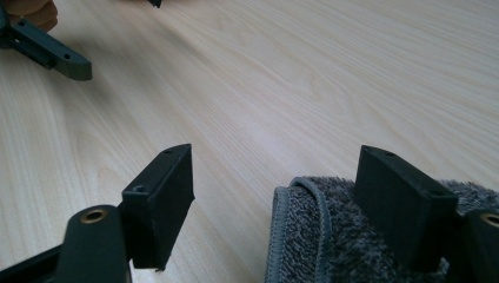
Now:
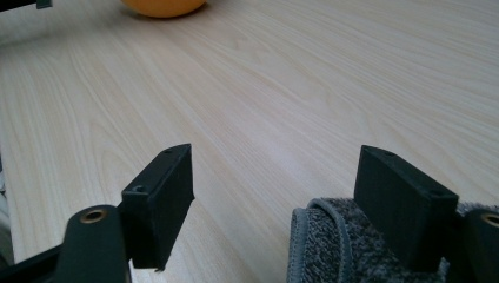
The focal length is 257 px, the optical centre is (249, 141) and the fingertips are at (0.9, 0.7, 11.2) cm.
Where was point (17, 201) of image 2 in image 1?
out of view
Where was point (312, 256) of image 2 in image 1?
[293, 233]
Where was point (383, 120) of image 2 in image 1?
[366, 103]
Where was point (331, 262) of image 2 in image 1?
[311, 238]
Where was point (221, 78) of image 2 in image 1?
[204, 59]
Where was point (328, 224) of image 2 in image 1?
[310, 202]
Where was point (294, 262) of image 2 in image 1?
[275, 239]
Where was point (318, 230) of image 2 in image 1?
[299, 208]
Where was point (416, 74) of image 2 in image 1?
[399, 58]
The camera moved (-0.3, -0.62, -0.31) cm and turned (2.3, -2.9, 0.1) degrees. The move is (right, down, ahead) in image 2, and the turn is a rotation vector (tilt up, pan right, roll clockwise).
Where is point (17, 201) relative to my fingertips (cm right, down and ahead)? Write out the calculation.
In image 1: out of view, so can't triangulate
Depth by eye ≈ 17.3 cm
Right of the camera ≈ -15.8 cm
Down from the camera ≈ 4.1 cm
From the fingertips = (right, down, depth) - fingertips = (-15.8, 4.1, 17.3) - (0.9, 0.7, 11.2) = (-16.7, 3.4, 6.1) cm
Would closing now pinch that exact spot? no
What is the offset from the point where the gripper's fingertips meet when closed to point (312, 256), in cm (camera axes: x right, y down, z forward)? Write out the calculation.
In image 1: (293, 233)
Lens distortion: small
With the camera's turn undone = (293, 233) rotated by (-2.3, 2.9, -0.1) degrees = (307, 246)
Shift in y = 246 - 256 = -10 px
Pixels from centre = 246 - 141 = 105 px
Depth = (focal length × move down - pixels from centre × move ahead) / shift = (257 × (-0.62) - 105 × (-0.31)) / (-10) = (-159.34 - (-32.55)) / (-10) = -126.79 / (-10) = 12.7 cm
Right of the camera = (x - centre x) × depth / focal length = (312 - 249) × 12.7 / 257 = 3.1 cm
Down from the camera = (y - centre y) × depth / focal length = (256 - 141) × 12.7 / 257 = 5.7 cm
From the fingertips = (right, down, depth) - fingertips = (3.1, 5.7, 12.7) - (0.9, 0.7, 11.2) = (2.2, 5.0, 1.5) cm
Would closing now pinch that exact spot? no
